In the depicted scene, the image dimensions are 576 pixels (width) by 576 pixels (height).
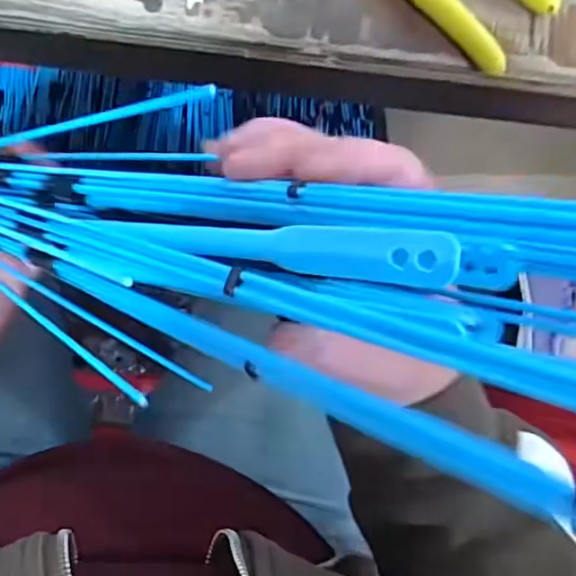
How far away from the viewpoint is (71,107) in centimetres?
76.5

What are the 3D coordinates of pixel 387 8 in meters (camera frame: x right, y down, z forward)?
(0.041, -0.129, 0.307)

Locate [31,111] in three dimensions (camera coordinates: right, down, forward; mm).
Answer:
(-359, -241, 789)

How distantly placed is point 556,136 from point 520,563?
62.6 cm

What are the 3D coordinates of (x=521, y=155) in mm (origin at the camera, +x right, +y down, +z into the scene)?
(268, -155, 812)

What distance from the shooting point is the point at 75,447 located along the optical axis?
0.32 m

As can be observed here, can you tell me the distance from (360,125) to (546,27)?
0.49m

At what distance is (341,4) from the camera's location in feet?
0.98

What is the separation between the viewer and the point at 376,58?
1.008 feet

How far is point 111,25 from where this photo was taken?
27.0 centimetres

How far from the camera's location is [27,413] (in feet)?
1.19

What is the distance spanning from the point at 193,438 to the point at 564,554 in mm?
217

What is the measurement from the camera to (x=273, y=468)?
0.39m

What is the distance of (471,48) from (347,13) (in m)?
0.06

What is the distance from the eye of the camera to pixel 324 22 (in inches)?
11.68

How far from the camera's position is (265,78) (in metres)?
0.89

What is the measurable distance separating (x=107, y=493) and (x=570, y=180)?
2.430ft
